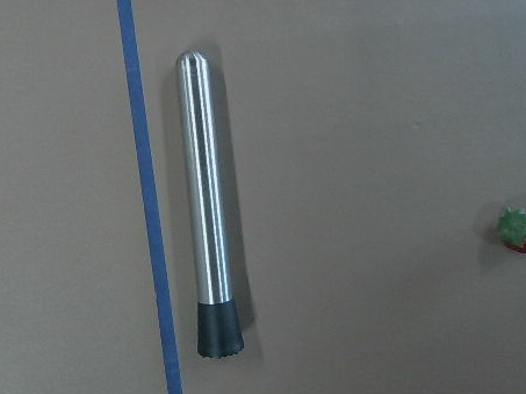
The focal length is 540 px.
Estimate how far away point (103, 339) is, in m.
0.375
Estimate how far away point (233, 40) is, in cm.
39.4
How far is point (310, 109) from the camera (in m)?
0.401
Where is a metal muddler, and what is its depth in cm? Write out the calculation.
Pixel: (218, 331)
Edge pixels: (198, 53), (221, 355)
Size in pixels = √((221 − 198)² + (355 − 53)²) = 303 px
True size ≈ 20.7 cm
Depth = focal length × true size / size in pixels = 540 × 20.7 / 303 = 36.9 cm
